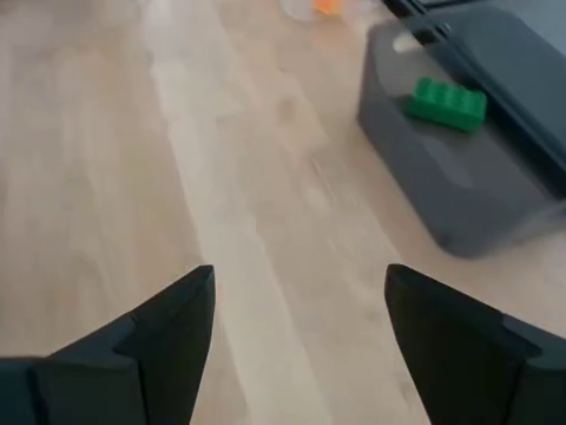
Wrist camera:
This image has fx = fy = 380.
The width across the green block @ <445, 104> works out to 3.8 cm.
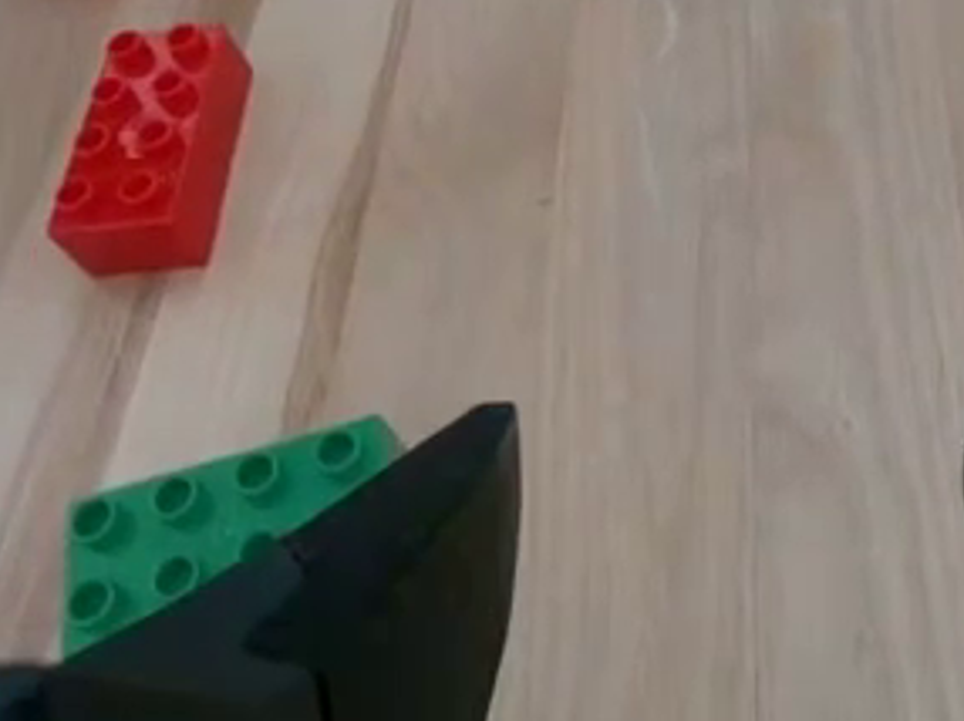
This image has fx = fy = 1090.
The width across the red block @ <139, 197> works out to 3.5 cm.
